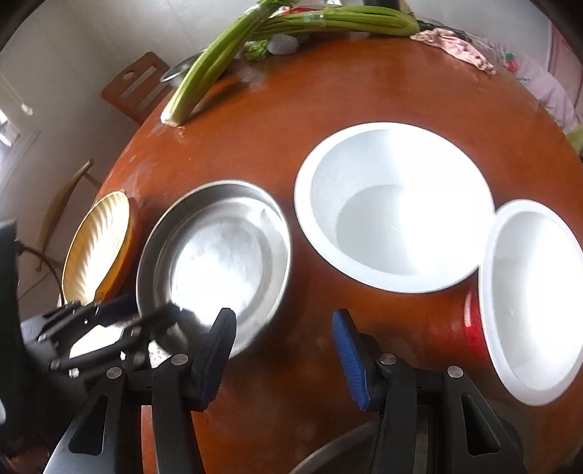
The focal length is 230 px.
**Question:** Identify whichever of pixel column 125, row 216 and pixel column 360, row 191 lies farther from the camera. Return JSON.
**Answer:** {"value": "pixel column 125, row 216"}

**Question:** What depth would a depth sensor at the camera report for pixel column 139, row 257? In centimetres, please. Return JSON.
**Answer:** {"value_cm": 20.1}

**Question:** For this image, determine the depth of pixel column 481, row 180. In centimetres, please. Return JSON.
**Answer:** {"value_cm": 9.5}

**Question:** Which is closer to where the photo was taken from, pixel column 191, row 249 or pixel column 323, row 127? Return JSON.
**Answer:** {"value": "pixel column 191, row 249"}

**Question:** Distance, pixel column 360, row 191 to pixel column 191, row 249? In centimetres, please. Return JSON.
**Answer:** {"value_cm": 13.8}

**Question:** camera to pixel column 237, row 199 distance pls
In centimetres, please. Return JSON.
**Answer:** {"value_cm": 17.9}

